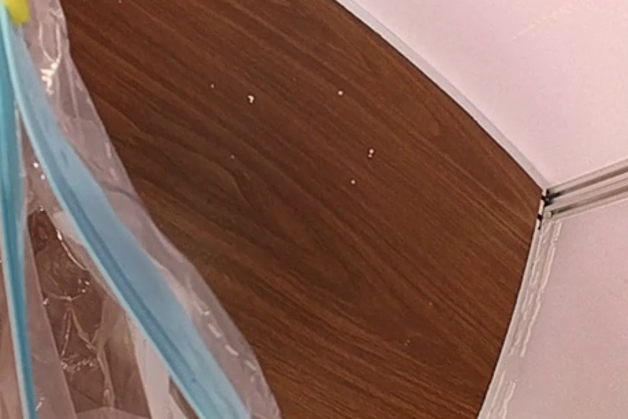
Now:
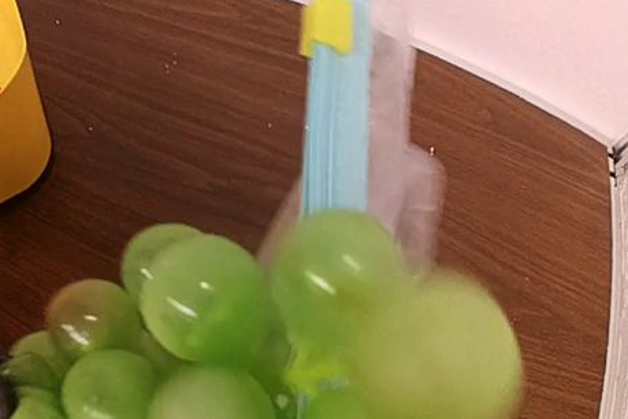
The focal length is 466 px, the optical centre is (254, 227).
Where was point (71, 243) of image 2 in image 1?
out of view
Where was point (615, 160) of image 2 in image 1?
[545, 203]
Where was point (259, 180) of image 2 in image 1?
[186, 143]
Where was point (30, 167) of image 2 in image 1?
out of view
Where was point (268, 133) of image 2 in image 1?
[208, 94]
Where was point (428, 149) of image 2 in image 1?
[368, 150]
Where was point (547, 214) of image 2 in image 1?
[466, 243]
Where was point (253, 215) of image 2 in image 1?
[173, 181]
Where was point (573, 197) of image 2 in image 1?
[496, 232]
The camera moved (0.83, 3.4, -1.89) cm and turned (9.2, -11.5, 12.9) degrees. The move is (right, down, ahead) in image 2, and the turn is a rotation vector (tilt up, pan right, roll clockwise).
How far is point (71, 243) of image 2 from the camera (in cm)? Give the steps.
Same point in image 1: out of view, so can't triangulate
Estimated depth ≈ 32.1 cm
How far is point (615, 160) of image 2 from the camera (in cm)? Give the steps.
Same point in image 1: (545, 203)
Lens distortion: too large to triangulate
Estimated depth ≈ 43.8 cm
